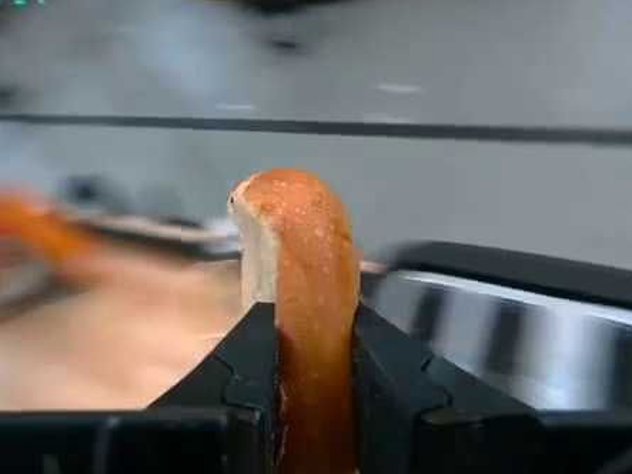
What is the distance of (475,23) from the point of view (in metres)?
2.049

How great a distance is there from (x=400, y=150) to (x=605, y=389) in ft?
5.007

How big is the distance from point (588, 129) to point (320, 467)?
1.740m

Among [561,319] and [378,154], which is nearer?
[561,319]

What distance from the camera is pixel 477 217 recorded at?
146.7cm

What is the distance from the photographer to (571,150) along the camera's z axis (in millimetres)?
1516

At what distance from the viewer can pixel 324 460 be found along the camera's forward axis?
88mm

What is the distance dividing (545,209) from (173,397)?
152.5 cm

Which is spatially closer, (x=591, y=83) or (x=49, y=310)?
(x=49, y=310)

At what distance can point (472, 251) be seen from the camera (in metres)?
0.316

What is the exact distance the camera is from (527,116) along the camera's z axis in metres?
1.663

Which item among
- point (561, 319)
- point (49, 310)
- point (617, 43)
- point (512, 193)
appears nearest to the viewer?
point (561, 319)

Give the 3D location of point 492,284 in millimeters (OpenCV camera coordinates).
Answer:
(111, 30, 307)

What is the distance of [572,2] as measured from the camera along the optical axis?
6.380 ft

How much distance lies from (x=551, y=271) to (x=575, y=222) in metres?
1.221

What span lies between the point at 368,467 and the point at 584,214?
149.2cm

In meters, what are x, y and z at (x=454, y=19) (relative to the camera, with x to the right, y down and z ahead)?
(0.610, -0.971, 2.118)

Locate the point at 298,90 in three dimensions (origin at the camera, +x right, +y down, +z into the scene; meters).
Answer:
(-0.086, -0.680, 2.147)

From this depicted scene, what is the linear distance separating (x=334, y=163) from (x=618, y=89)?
3.152 ft

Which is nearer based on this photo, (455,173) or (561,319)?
(561,319)

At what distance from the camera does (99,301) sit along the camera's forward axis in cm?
59.4

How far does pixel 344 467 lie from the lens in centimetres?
8.8

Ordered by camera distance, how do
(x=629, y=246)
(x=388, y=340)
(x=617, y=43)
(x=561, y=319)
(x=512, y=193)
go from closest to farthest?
(x=388, y=340), (x=561, y=319), (x=629, y=246), (x=512, y=193), (x=617, y=43)
